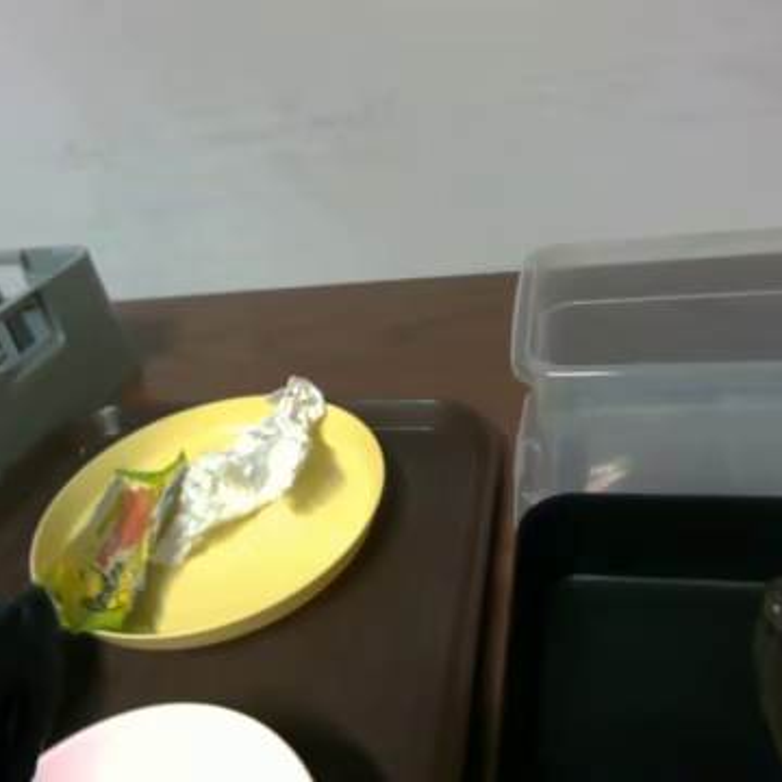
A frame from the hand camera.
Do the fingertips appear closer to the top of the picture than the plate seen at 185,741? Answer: Yes.
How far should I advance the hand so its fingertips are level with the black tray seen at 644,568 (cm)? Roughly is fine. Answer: About 18 cm.
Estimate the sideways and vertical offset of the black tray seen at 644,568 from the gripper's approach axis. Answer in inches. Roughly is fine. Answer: Right by 4 in, down by 5 in.
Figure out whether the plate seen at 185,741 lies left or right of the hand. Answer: Left.
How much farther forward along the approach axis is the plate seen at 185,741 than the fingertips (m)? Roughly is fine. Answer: About 0.09 m.
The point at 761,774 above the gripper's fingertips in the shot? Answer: No.
